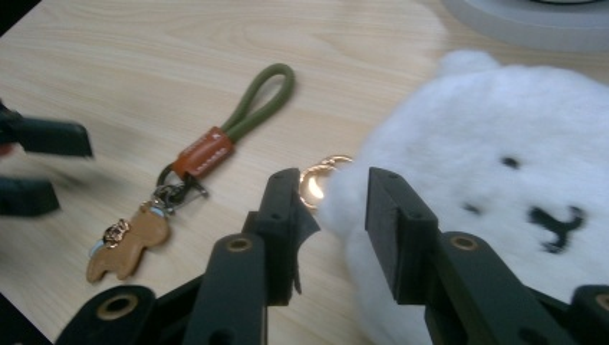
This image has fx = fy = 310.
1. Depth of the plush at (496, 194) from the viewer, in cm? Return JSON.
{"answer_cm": 12.7}
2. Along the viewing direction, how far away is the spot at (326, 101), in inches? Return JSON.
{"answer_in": 8.1}
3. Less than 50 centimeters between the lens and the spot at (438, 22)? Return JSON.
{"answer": true}
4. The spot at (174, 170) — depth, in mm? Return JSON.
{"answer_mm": 195}
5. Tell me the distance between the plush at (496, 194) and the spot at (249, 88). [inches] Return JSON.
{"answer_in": 6.4}
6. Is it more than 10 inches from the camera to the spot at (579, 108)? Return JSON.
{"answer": false}
